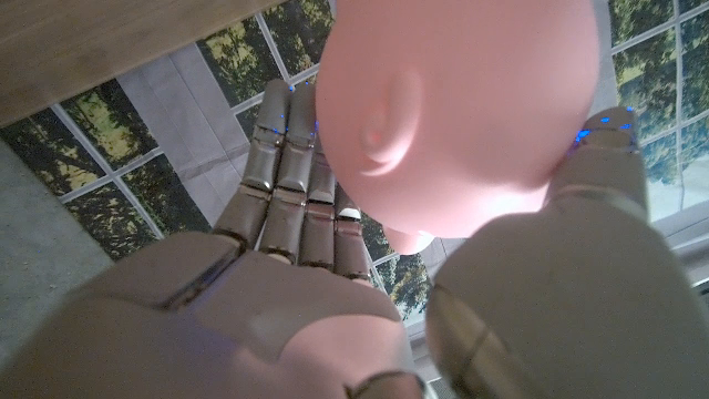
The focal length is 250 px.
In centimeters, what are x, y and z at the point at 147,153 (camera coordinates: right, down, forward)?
(-39.5, -9.5, 46.4)

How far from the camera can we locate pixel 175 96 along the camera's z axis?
43.6 centimetres

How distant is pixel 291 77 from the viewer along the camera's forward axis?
1.461 feet

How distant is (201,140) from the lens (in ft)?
1.513

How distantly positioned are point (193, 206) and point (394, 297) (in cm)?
49.2

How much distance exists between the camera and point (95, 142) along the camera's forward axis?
1.493ft

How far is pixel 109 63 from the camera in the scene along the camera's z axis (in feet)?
1.188

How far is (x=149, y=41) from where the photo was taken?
350 mm

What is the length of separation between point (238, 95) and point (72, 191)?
0.364 meters

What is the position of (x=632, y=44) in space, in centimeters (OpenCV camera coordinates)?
(53.5, -29.6, 48.6)

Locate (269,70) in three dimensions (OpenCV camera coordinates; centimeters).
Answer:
(-15.7, -22.5, 43.8)

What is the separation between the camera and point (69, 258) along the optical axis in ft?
1.511

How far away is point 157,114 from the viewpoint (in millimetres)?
442

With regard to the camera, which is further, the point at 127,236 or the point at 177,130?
the point at 127,236

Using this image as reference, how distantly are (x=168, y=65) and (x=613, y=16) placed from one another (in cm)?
81.1

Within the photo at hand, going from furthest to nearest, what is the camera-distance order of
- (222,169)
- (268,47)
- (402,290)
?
(402,290), (222,169), (268,47)

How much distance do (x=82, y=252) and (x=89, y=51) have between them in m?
0.369

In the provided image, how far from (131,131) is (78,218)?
0.678ft

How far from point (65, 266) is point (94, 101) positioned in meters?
0.282

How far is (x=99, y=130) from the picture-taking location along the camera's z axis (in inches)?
17.72

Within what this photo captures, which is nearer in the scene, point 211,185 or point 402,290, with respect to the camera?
point 211,185

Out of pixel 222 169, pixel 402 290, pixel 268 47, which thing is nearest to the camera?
pixel 268 47

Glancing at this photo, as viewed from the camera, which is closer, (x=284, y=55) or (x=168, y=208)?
(x=284, y=55)
